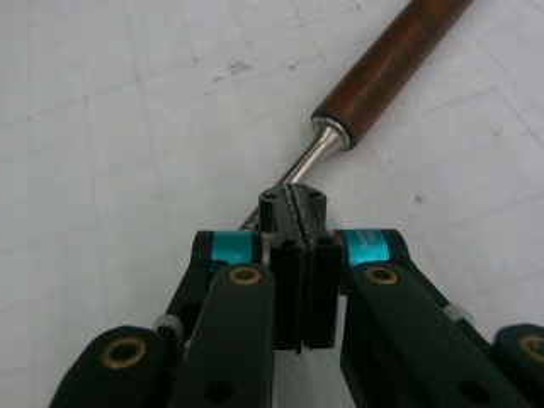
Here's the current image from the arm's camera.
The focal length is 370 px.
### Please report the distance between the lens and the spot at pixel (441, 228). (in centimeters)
It's 10.7 centimeters away.

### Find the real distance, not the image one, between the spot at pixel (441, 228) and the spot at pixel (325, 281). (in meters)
About 0.048 meters apart.

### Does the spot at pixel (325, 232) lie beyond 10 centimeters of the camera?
no

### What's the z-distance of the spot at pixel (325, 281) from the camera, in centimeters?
7.6 centimeters.

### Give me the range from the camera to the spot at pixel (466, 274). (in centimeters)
Around 10.1 centimeters.

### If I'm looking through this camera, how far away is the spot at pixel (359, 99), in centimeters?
11.7 centimeters, roughly.

